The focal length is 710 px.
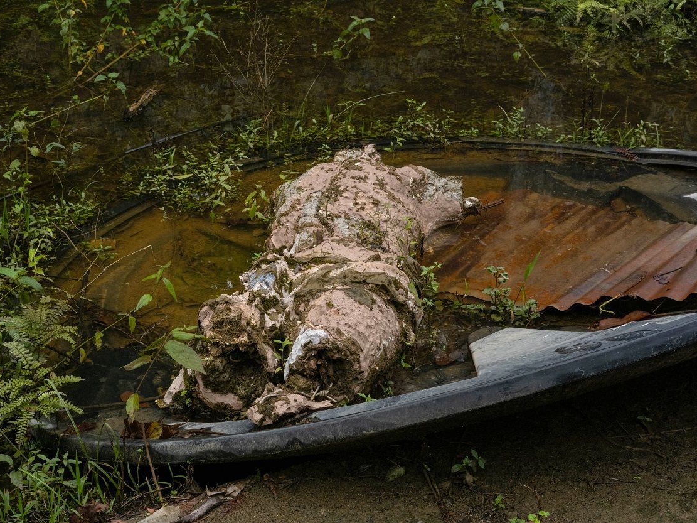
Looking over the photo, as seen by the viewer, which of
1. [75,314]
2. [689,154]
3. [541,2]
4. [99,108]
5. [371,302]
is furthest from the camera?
[541,2]

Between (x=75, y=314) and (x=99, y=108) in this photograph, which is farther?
(x=99, y=108)

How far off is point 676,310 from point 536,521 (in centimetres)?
122

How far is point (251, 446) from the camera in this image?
2.48 m

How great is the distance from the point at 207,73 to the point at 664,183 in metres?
4.26

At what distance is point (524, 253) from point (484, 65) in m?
3.63

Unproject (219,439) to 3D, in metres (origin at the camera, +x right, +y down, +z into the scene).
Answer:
(-0.46, 0.64, 2.53)

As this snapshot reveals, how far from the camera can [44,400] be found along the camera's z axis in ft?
9.21

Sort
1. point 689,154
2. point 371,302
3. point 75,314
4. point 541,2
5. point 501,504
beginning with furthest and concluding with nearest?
1. point 541,2
2. point 689,154
3. point 75,314
4. point 371,302
5. point 501,504

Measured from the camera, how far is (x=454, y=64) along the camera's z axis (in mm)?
7028

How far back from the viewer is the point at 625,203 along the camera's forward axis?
434 centimetres

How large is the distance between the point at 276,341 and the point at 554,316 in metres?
1.38

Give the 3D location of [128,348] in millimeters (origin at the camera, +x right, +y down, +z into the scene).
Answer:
(-1102, 438, 3529)

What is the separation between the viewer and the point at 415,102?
5.86 meters

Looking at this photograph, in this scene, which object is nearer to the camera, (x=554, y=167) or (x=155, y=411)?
(x=155, y=411)

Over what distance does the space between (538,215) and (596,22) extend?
179 inches

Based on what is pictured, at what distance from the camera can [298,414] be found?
102 inches

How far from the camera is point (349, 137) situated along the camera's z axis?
5.60 metres

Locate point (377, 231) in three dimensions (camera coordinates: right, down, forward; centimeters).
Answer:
(15, -15, 360)

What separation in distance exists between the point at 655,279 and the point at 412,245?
121 centimetres

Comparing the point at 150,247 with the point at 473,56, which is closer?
the point at 150,247

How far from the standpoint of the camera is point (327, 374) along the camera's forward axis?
9.13 ft

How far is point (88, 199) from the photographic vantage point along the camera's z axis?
4859 mm
